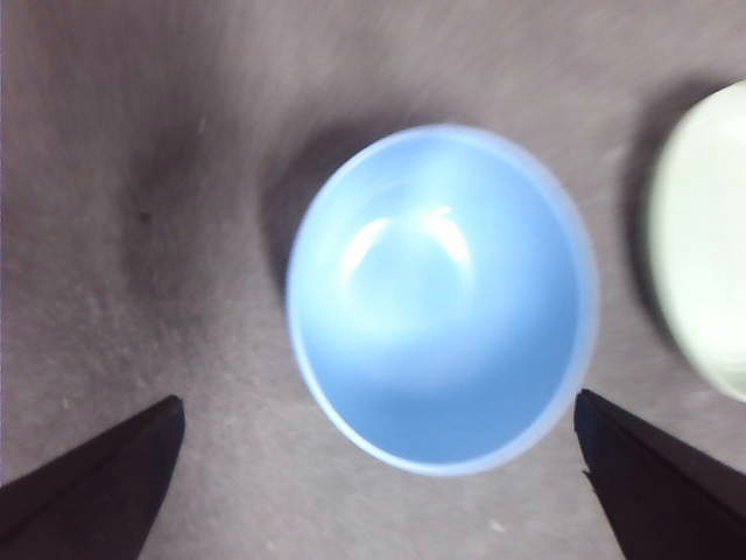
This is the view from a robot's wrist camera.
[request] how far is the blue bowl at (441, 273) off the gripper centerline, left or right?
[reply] Maybe 2.8 cm to the right.
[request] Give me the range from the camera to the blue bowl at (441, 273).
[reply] It's about 26.2 cm away.
